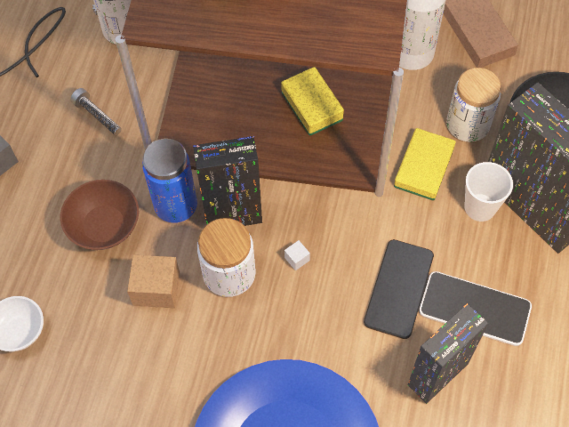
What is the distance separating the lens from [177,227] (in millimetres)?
1479

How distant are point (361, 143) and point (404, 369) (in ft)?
1.215

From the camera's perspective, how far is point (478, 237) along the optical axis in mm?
1466

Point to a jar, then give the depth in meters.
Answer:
(474,104), 1.449 meters

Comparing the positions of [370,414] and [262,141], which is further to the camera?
[262,141]

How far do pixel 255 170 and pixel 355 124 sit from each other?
27.6cm

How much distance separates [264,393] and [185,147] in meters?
0.419

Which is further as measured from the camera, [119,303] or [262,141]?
[262,141]

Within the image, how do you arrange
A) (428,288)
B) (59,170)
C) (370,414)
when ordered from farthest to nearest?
(59,170) → (428,288) → (370,414)

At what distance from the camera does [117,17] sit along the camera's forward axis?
156.9 cm

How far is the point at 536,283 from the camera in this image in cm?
143.1

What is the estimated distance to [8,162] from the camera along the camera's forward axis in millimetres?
1516

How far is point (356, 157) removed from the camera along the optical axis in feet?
4.986

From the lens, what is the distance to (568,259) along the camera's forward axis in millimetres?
1448

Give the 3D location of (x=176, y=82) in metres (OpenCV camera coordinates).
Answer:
(-0.177, -0.215, 1.589)

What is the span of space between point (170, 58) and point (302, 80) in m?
0.237

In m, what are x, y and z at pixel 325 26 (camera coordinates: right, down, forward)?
(0.053, -0.241, 1.250)

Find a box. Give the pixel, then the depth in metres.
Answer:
(229, 180), 1.345 metres

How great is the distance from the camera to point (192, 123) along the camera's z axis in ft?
5.092
